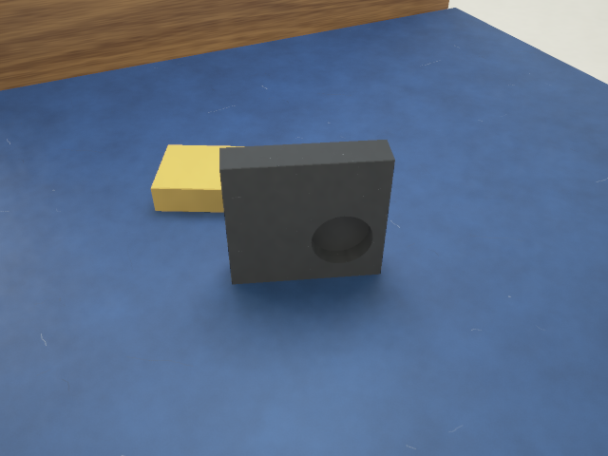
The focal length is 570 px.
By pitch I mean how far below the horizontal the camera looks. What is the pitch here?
40°
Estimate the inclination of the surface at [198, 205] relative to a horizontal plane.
90°
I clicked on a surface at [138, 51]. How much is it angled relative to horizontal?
90°
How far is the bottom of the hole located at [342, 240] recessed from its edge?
1.5 centimeters
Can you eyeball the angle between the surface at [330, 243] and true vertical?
0°
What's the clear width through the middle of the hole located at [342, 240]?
5.0 centimeters
